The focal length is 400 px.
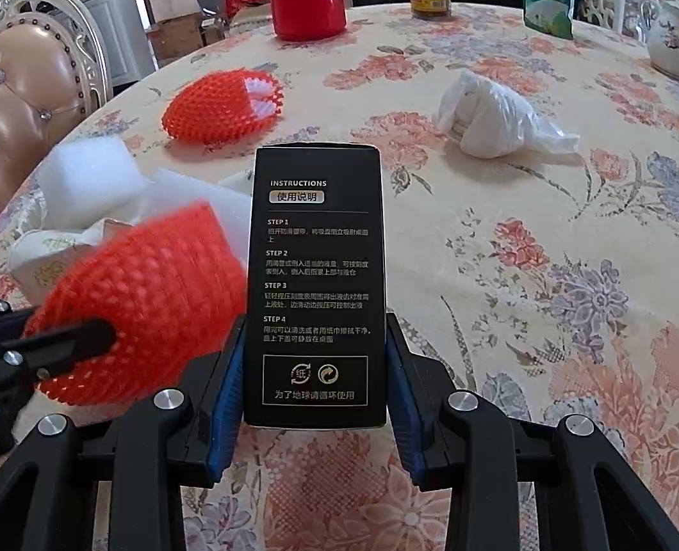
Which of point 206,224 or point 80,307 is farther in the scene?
point 206,224

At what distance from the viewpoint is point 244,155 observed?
35.0cm

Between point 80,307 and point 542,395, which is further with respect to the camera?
point 542,395

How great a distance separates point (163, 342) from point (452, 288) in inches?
6.31

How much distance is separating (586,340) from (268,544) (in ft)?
0.631

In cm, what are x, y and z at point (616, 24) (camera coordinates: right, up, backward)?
(170.8, 141.1, -155.8)

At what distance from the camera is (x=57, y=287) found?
13.8 centimetres

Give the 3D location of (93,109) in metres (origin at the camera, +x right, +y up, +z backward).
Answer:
(-0.465, 0.303, -0.591)

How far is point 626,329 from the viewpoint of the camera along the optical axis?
190 mm

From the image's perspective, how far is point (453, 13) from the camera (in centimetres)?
71.3

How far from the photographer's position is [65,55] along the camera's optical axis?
50.2 cm

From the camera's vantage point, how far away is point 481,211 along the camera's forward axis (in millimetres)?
272

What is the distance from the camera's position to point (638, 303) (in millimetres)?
200

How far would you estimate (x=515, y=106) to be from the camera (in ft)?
0.908

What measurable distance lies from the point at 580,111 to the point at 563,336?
0.328 m

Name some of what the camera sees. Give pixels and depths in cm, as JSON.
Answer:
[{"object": "round counter", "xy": [600, 255], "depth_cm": 23.1}]

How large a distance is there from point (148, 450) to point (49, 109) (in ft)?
2.466

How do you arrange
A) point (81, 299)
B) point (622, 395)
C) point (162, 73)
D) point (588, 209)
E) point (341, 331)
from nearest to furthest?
point (341, 331) < point (81, 299) < point (622, 395) < point (588, 209) < point (162, 73)
